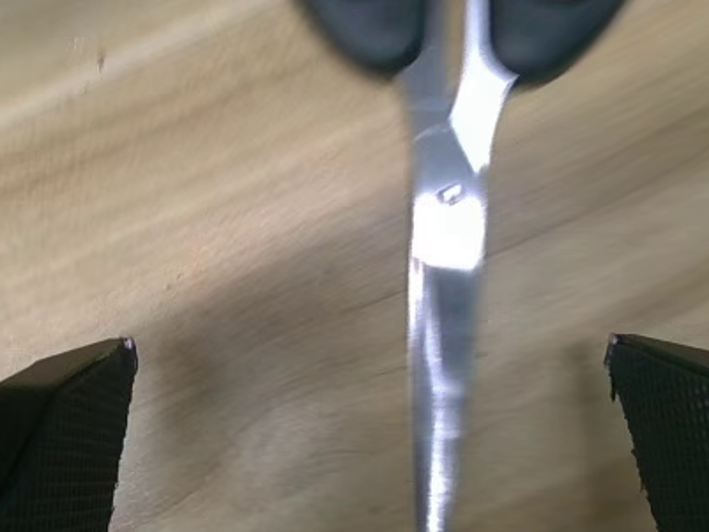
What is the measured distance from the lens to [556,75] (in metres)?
0.122

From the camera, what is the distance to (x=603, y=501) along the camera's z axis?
11.1 cm

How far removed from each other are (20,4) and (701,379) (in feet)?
0.410

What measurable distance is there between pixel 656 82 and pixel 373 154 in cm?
5.0

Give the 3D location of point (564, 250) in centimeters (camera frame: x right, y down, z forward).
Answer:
(3.5, -0.3, 11.8)

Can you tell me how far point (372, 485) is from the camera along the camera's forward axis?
0.113m

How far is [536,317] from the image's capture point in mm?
116

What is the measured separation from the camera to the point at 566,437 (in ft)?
0.372

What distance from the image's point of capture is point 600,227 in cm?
11.9

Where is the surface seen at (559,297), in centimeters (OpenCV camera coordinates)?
(3.4, 0.5, 11.7)

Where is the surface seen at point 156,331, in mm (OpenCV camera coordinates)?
(-34, 11, 117)

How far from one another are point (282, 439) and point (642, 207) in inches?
2.81

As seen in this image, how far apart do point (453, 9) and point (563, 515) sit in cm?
8.6

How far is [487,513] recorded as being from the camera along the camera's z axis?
111 millimetres

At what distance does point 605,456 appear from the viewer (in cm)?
11.3

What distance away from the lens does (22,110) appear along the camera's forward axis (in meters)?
0.122

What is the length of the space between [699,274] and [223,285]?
0.260 feet
